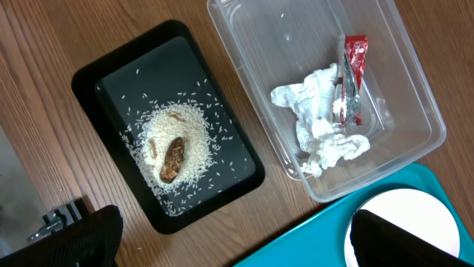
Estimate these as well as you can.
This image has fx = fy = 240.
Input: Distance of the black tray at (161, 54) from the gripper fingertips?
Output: 0.335 metres
